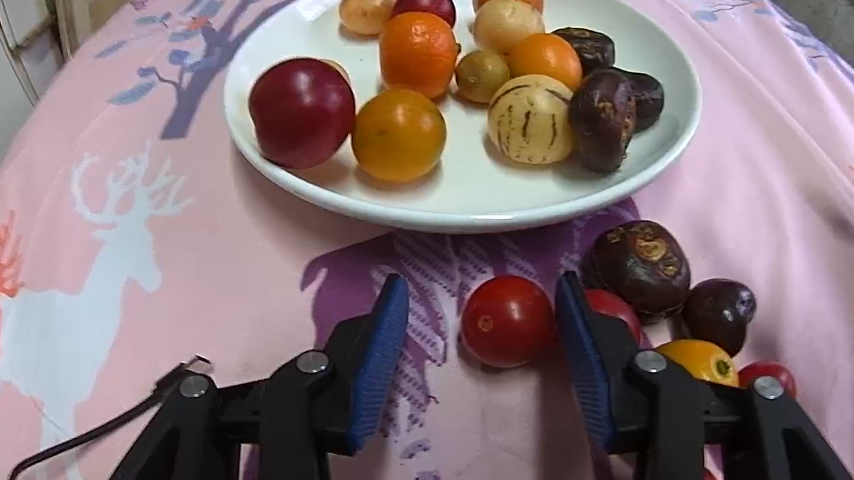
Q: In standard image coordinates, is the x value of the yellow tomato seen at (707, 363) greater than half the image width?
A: Yes.
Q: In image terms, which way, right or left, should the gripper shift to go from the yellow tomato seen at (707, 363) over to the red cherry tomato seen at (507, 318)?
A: Left.
